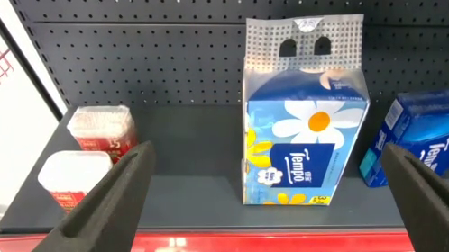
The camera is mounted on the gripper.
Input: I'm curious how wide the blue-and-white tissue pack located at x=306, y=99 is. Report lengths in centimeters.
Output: about 13.8 centimeters
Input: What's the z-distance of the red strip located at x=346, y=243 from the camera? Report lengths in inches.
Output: about 17.9 inches
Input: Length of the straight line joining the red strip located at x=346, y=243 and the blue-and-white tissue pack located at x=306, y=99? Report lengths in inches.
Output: about 9.8 inches
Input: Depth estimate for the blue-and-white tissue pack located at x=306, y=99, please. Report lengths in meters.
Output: about 0.323 meters
